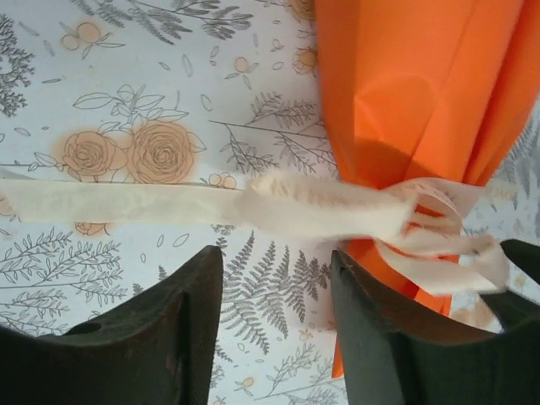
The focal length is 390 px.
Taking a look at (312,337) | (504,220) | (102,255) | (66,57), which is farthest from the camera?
(504,220)

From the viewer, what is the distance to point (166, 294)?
0.096 metres

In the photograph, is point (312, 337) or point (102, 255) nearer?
point (102, 255)

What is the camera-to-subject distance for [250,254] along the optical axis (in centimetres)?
28.4

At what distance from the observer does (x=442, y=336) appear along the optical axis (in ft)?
0.215

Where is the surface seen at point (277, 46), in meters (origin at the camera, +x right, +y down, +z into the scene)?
(0.005, -0.104, 0.261)

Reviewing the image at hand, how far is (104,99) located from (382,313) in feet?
0.673

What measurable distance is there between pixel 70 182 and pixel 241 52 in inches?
5.20

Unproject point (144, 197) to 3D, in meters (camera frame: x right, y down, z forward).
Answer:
(-0.079, -0.003, 0.247)

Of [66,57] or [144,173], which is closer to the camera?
[66,57]

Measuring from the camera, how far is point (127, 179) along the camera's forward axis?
0.789 feet

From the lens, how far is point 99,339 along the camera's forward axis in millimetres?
63

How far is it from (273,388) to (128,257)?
164 mm

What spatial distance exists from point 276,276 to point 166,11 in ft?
0.632

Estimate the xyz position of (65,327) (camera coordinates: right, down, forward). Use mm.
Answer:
(-128, 78, 244)

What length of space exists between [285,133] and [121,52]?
11.5 cm

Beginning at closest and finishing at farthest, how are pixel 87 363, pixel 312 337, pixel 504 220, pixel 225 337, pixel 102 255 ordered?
pixel 87 363
pixel 102 255
pixel 225 337
pixel 312 337
pixel 504 220

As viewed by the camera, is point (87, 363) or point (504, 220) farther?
point (504, 220)

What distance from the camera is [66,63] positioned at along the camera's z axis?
0.708ft

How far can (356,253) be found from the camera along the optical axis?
0.943 ft

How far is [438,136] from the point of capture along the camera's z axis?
9.58 inches

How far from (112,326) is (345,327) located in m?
0.067

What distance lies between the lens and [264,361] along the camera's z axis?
30.9 centimetres
